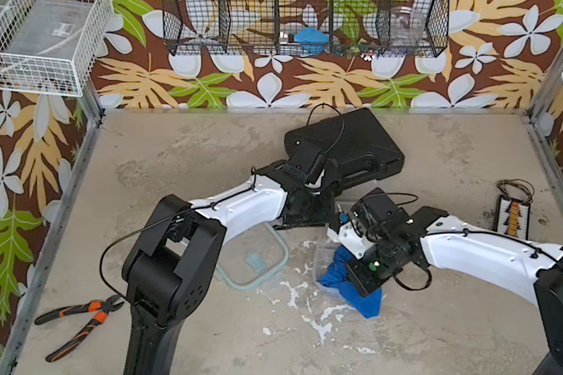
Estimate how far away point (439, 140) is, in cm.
116.9
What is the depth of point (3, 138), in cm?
88.4
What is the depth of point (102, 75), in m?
1.181
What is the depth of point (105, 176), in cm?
110.2
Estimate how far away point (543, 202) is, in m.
1.056
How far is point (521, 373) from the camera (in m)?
0.824
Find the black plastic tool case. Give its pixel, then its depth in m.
(341, 150), 1.061 m
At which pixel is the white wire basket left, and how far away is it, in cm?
(48, 32), 87.0 cm
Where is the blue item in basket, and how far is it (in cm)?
(312, 40), 95.6 cm
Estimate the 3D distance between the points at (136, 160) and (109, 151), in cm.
8.8
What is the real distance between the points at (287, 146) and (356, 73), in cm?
26.7
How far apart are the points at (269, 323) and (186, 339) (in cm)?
15.8
